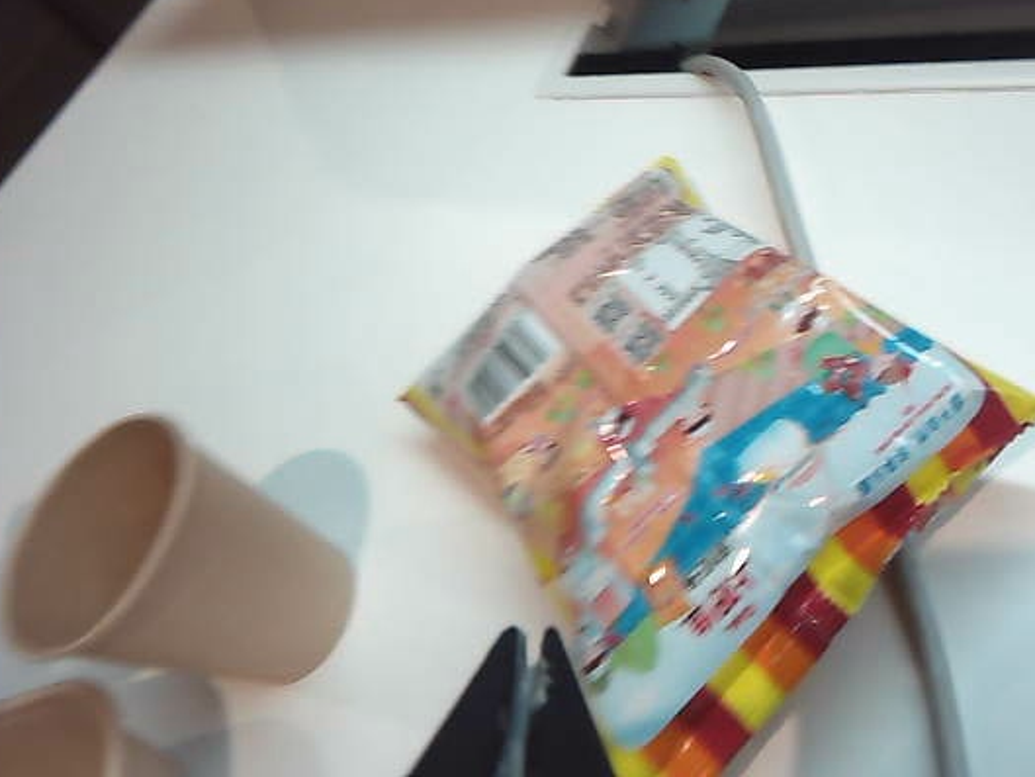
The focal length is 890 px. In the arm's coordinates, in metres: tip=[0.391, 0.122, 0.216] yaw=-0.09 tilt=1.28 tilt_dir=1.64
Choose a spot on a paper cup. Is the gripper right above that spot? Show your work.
Paper cup: at (163, 570)
Going straight down, the gripper lands: below the image
Offset right in the image ≈ -0.174 m
Offset up in the image ≈ 0.069 m
Image right, in the arm's axes = (cos(yaw), sin(yaw)) = (cos(-0.09), sin(-0.09)) = (0.996, -0.090)
Image up, in the arm's axes = (-sin(yaw), cos(yaw)) = (0.090, 0.996)
Move = offset right × image right + offset up × image up = -0.174 × (0.996, -0.090) + 0.069 × (0.090, 0.996) = (-0.167, 0.084) m
Target = tip + move = (0.391, 0.122) + (-0.167, 0.084) = (0.224, 0.206) m
Distance to move = √((-0.167)² + 0.084²) = 0.187 m
Lined up (within 0.02 m)? 0.187 ≥ 0.02, so no
